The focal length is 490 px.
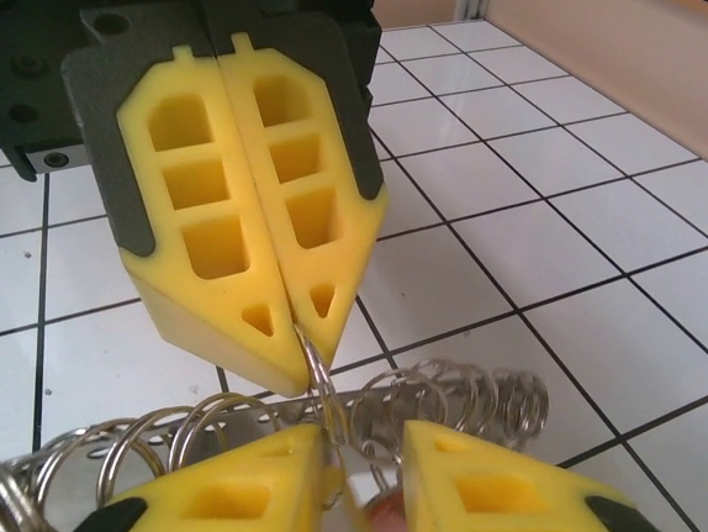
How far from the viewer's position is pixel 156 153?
8.4 cm

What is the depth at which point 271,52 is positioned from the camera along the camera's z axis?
0.096 meters

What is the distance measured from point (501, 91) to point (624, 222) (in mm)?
241

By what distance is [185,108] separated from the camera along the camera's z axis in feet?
0.294

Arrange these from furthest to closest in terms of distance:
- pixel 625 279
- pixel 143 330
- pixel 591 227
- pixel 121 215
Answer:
pixel 591 227 > pixel 625 279 > pixel 143 330 > pixel 121 215

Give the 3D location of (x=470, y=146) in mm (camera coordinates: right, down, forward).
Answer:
(116, -119, 486)

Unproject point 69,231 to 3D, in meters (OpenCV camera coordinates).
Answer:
(-0.219, -0.027, 0.373)

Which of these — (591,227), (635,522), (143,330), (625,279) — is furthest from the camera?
(591,227)

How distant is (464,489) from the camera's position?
0.069m

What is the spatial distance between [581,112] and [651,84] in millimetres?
97

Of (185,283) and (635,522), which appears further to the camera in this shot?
(185,283)

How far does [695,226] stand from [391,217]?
26.2 centimetres

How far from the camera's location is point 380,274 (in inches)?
14.05

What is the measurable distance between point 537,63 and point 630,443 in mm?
525

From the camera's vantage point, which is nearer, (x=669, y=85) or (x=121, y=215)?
(x=121, y=215)

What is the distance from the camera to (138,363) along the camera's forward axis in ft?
0.966

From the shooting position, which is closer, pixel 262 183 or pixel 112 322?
pixel 262 183

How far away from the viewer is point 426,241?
0.384 m

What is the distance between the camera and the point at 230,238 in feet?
0.301

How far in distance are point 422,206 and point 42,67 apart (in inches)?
13.29

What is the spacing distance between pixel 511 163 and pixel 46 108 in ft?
1.398

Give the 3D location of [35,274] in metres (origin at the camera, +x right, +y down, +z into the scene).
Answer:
(-0.225, 0.006, 0.341)

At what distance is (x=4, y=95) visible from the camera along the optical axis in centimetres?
10.1
